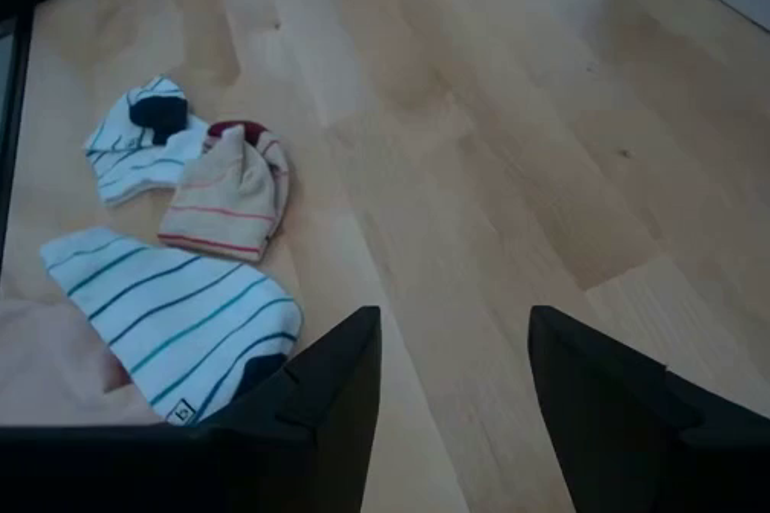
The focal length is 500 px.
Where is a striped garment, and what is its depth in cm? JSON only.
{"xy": [191, 315], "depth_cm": 25.2}
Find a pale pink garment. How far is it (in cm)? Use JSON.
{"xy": [31, 373], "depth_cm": 28.6}
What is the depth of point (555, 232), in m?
0.251
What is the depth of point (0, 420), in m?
0.273
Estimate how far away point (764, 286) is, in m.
0.213
